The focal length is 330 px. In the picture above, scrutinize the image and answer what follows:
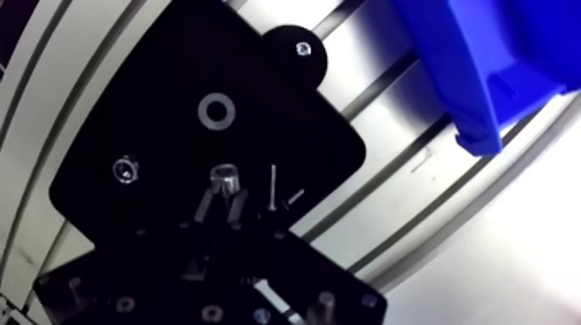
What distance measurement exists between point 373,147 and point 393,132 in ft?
0.055

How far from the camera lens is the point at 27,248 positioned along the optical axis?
0.258 m

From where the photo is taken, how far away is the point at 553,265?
0.253 meters

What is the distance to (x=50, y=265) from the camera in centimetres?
26.7

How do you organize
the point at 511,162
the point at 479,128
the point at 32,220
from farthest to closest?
the point at 32,220 → the point at 511,162 → the point at 479,128

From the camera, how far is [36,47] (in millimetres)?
183

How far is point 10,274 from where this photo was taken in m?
0.276

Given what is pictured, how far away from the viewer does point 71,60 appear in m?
0.189

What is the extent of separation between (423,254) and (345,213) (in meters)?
0.076

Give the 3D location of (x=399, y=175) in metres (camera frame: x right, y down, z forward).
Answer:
(0.079, 0.002, 0.224)

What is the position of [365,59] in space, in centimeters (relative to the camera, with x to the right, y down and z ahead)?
(4.8, -6.9, 19.2)

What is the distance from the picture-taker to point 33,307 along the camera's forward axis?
297 mm

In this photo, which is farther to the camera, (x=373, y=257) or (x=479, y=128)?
(x=373, y=257)

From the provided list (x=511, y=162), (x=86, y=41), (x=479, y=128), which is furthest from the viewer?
(x=511, y=162)

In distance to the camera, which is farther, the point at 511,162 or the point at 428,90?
the point at 511,162

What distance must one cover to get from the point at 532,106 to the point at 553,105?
0.069 metres

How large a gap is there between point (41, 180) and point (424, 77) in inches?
12.07

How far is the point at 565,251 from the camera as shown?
9.69 inches

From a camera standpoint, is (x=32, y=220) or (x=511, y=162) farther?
(x=32, y=220)

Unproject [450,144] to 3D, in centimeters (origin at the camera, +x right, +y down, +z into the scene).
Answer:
(11.6, -1.9, 21.4)

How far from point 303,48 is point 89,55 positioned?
145 mm

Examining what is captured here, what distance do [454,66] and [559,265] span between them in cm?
28.0

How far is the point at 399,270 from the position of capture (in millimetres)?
252
